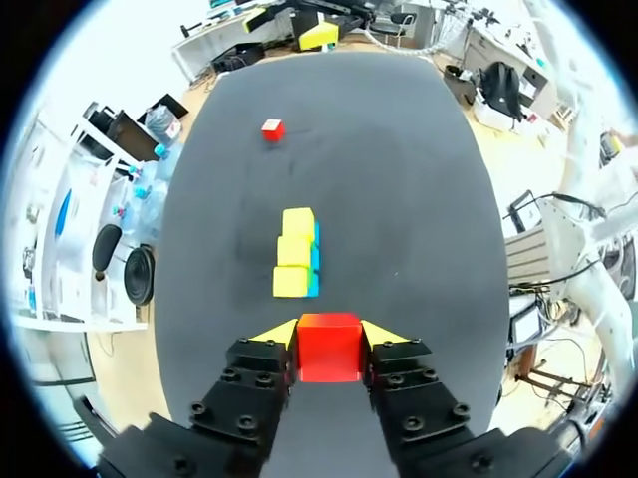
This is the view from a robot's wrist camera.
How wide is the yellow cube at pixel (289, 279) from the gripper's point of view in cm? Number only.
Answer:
3.6
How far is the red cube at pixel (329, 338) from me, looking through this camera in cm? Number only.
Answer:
8.8
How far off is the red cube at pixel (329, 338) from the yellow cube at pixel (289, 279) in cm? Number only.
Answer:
12.9
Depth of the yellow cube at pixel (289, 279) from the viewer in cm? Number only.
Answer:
21.1
